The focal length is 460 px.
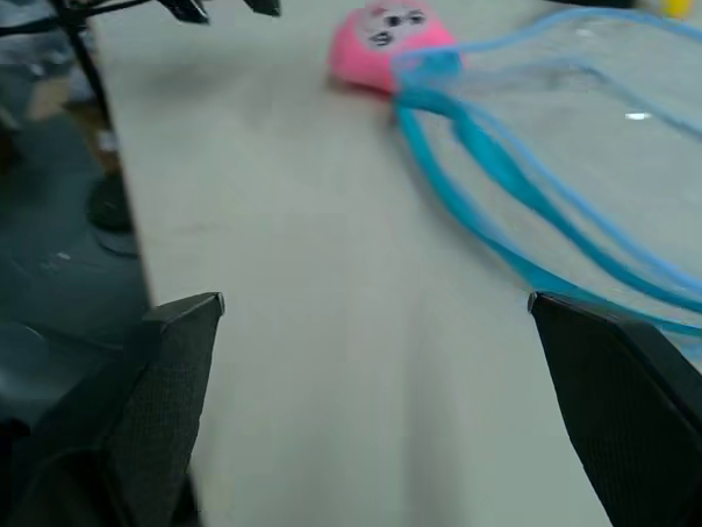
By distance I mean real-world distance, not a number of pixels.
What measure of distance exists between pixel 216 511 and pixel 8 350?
0.33m

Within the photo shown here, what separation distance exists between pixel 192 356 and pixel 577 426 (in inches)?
2.79

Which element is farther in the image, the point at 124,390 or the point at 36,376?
the point at 36,376

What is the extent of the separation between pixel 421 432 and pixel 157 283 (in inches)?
5.98

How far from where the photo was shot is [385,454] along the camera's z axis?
0.17 metres

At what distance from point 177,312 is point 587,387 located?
7.3 centimetres

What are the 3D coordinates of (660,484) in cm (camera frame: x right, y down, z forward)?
(4.2, 3.0, 6.2)

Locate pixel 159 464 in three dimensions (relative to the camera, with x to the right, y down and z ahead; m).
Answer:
(-0.029, 0.030, 0.067)

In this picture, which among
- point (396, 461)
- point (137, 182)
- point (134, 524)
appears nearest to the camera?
point (134, 524)

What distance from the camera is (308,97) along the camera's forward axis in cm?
34.6

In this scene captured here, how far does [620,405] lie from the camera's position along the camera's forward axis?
70mm

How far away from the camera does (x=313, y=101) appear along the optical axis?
342 mm

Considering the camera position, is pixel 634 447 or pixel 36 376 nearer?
pixel 634 447

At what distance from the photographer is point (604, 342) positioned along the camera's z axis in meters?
0.07

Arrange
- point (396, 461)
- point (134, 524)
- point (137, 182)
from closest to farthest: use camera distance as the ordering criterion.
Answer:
point (134, 524) < point (396, 461) < point (137, 182)

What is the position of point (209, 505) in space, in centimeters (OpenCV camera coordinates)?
(-4.8, 8.3, 15.4)

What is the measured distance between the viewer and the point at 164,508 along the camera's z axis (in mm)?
68

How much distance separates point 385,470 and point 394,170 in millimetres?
179

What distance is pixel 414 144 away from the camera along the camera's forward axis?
0.948 feet

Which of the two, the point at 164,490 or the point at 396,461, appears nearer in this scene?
the point at 164,490

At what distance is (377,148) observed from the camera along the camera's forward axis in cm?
30.1

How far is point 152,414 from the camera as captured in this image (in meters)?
0.07
